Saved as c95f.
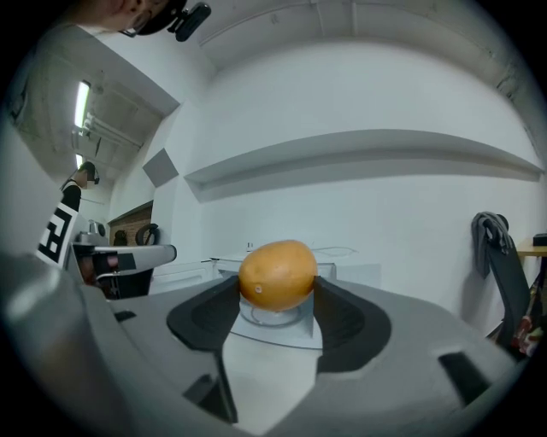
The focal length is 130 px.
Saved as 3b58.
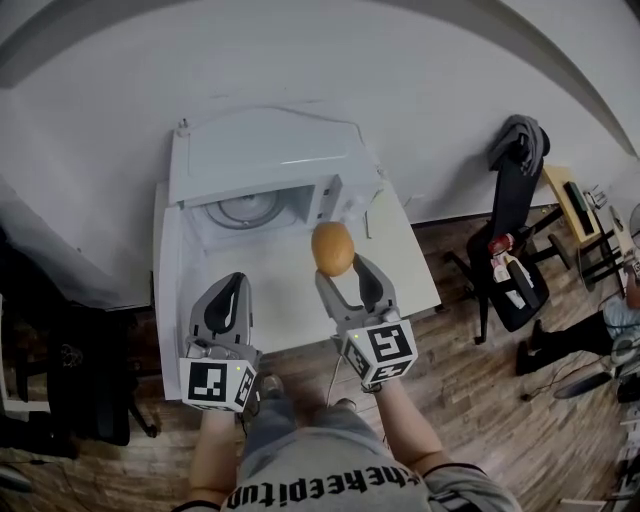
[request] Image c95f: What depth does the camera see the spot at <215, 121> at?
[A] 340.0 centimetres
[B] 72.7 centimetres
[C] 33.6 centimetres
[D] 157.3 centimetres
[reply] B
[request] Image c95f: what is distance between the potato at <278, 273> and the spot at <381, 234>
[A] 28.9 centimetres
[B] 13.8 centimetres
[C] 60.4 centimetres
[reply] C
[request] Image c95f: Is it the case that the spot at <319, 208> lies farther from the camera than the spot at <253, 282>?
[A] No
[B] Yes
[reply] B
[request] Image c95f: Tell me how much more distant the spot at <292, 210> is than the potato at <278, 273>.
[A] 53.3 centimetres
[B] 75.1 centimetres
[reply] A
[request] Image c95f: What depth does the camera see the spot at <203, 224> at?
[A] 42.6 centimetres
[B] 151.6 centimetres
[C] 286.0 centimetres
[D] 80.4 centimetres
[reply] D
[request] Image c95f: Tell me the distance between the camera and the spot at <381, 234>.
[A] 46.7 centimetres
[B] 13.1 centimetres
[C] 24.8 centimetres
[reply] A
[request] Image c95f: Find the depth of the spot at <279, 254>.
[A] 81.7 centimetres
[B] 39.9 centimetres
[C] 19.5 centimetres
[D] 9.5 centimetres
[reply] D
